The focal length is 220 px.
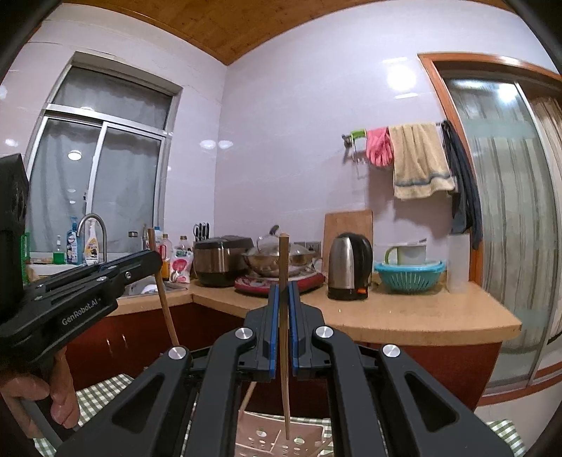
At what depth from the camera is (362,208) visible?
1.03 meters

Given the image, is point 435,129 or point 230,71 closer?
point 435,129

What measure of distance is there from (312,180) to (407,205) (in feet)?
1.79

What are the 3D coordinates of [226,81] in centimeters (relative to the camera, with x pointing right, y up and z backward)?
(-58.3, 161.0, -174.9)

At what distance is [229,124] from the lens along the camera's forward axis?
1.64 metres

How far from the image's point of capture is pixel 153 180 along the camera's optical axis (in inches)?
56.20

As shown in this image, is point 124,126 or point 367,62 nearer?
point 367,62

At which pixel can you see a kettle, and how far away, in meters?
(347,266), 0.706 meters

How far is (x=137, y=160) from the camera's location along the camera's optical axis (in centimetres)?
131.5

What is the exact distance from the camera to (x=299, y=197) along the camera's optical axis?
124.0 cm

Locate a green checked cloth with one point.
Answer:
[94,393]

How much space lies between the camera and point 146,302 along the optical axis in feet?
2.21

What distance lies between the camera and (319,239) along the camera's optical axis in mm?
1160

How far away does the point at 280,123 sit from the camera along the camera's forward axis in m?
1.33

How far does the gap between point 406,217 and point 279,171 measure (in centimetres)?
80.6

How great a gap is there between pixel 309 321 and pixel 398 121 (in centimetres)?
119.9

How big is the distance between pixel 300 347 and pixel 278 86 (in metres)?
1.75

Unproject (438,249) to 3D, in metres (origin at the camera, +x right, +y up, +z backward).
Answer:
(0.719, -0.057, -0.806)

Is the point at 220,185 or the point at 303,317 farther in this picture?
the point at 220,185
